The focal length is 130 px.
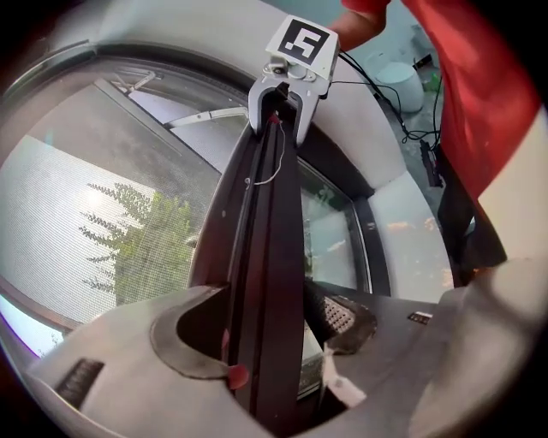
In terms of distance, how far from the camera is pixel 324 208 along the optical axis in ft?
2.563

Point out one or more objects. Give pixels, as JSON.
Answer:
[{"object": "bar", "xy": [266, 257]}]

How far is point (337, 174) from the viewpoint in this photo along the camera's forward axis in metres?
0.564

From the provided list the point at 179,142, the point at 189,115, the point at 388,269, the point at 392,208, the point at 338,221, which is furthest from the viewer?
the point at 338,221

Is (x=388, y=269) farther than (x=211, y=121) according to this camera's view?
Yes

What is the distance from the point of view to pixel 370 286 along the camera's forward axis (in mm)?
472

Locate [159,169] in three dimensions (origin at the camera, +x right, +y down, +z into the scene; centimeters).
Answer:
(-40.0, -17.7, 35.6)

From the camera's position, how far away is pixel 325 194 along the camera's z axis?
69.0 centimetres

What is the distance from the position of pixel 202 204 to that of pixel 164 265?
0.269 m

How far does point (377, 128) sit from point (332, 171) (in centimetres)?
26.5

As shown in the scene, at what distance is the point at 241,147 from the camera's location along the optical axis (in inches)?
5.70

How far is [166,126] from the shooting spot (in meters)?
0.334

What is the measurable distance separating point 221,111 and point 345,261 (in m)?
0.871

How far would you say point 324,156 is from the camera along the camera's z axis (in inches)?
19.37

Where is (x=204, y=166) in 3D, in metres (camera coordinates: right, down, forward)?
(-0.292, -0.228, 0.492)

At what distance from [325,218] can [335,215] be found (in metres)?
0.066

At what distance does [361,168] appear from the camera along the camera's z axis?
52.9 cm

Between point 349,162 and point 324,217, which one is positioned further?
point 324,217
